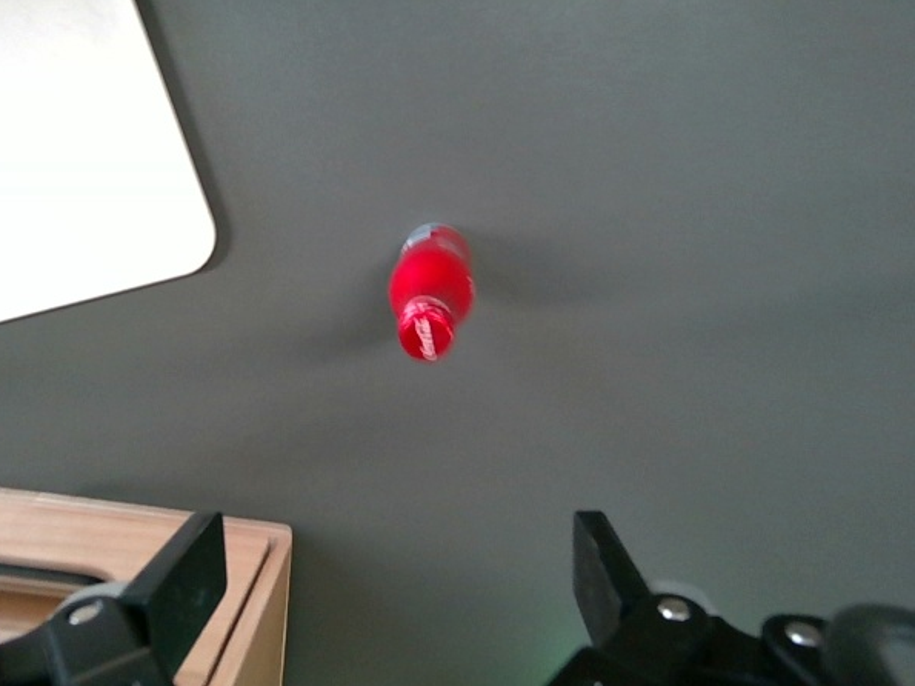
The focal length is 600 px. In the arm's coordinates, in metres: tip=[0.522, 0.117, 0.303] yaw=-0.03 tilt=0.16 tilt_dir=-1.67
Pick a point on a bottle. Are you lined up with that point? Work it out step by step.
Bottle: pixel (431, 286)
Where the gripper would land: (412, 350)
Offset right in the image ≈ 0.008 m
Offset up in the image ≈ 0.022 m
Image right, in the arm's axes = (cos(yaw), sin(yaw)) = (cos(-0.03), sin(-0.03)) = (1.000, -0.030)
Image up, in the arm's axes = (-sin(yaw), cos(yaw)) = (0.030, 1.000)
Move = offset right × image right + offset up × image up = 0.008 × (1.000, -0.030) + 0.022 × (0.030, 1.000) = (0.009, 0.022) m
Target = tip + move = (0.522, 0.117) + (0.009, 0.022) = (0.531, 0.139) m
Length of the move = √(0.009² + 0.022²) = 0.024 m
Lined up (within 0.02 m)? 0.024 ≥ 0.02, so no
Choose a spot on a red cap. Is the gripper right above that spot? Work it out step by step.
Red cap: pixel (425, 319)
Where the gripper would land: (412, 350)
Offset right in the image ≈ 0.006 m
Offset up in the image ≈ 0.015 m
Image right, in the arm's axes = (cos(yaw), sin(yaw)) = (cos(-0.03), sin(-0.03)) = (1.000, -0.030)
Image up, in the arm's axes = (-sin(yaw), cos(yaw)) = (0.030, 1.000)
Move = offset right × image right + offset up × image up = 0.006 × (1.000, -0.030) + 0.015 × (0.030, 1.000) = (0.006, 0.015) m
Target = tip + move = (0.522, 0.117) + (0.006, 0.015) = (0.528, 0.132) m
Length of the move = √(0.006² + 0.015²) = 0.016 m
Lined up (within 0.02 m)? 0.016 < 0.02, so yes
